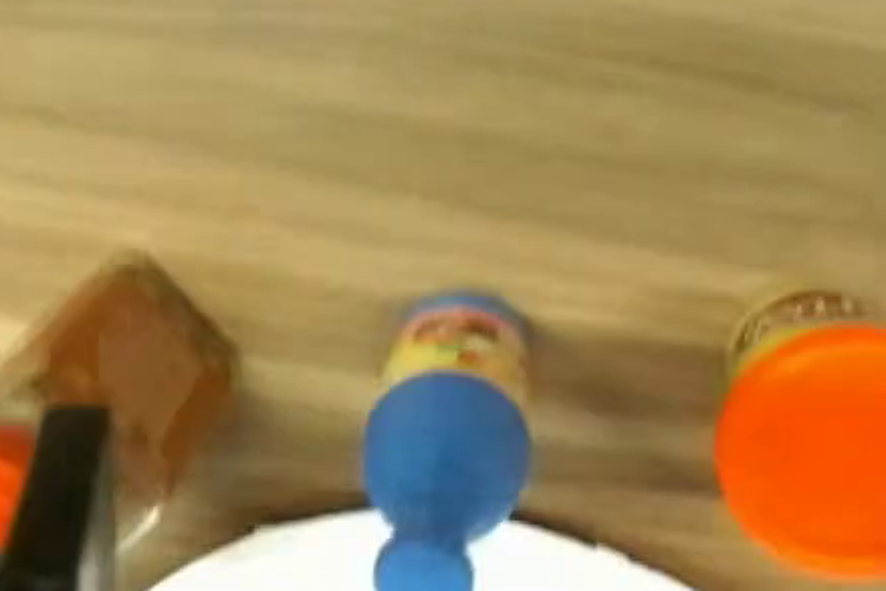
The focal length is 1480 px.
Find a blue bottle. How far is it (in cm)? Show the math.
Pixel: (447, 442)
Edges: (364, 457), (527, 457)
Span in pixels = 527 − 364 = 163 px
Physical span ≈ 3.1 cm
Depth = focal length × physical span ÷ span in pixels = 1480 × 3.1 ÷ 163 = 28.1 cm
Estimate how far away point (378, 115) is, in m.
0.336
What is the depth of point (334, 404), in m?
0.361
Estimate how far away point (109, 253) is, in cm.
36.0
